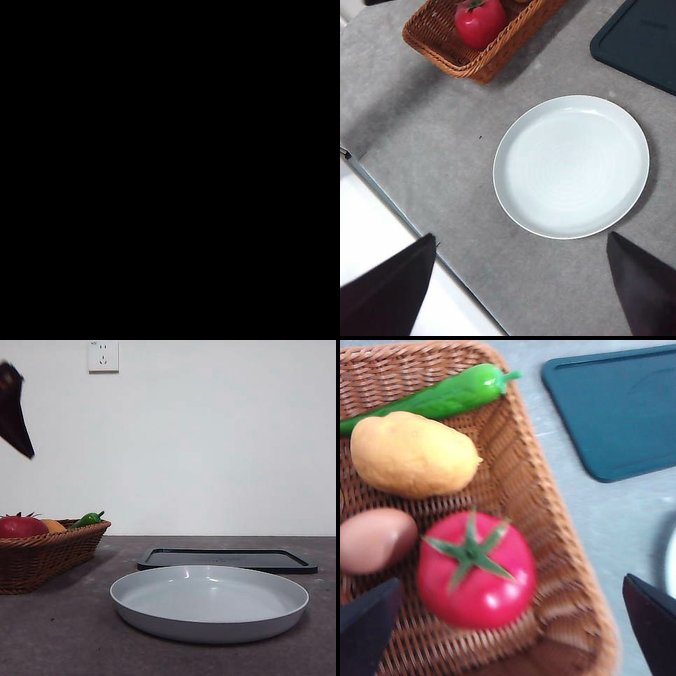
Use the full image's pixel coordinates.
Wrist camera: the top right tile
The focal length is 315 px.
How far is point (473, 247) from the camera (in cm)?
38.8
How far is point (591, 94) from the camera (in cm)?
41.7
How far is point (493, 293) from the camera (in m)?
0.358
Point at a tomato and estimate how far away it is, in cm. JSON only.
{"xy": [479, 21], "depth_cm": 44.8}
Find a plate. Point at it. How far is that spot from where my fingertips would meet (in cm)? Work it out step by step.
Where the fingertips would meet: pixel (523, 242), depth: about 12.3 cm
Plate: pixel (571, 166), depth: about 38.2 cm
Forward = object depth - fingertip depth = 38.2 - 12.3 = 25.9 cm
Right of the fingertips: about 6.1 cm
Down from the fingertips: about -3.1 cm
Straight-line distance = sqrt(forward^2 + right^2 + down^2) = sqrt(25.9^2 + 6.1^2 + (-3.1)^2) = 26.8 cm
